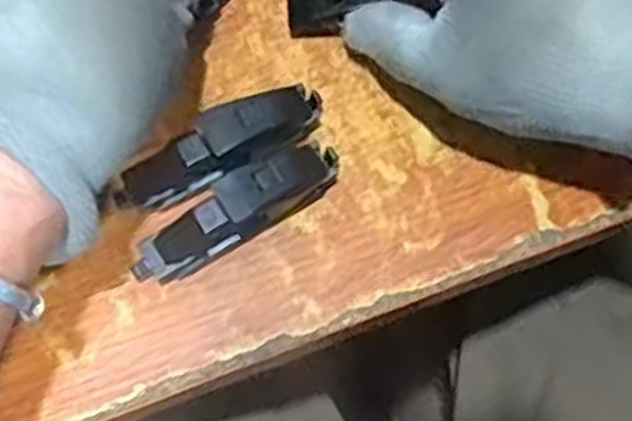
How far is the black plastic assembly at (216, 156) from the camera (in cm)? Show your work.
Opposite edges: (111, 199), (316, 92)
True span ≈ 8.4 cm
Span in the image = √((316 - 111)² + (199 - 92)²) = 231 px
Focal length ≈ 950 px
Distance = focal length × true span / span in the image = 950 × 8.4 / 231 = 34.5 cm
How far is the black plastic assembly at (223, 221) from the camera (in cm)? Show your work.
Opposite edges: (133, 272), (333, 153)
True span ≈ 8.4 cm
Span in the image = √((333 - 133)² + (272 - 153)²) = 233 px
Distance = focal length × true span / span in the image = 950 × 8.4 / 233 = 34.2 cm
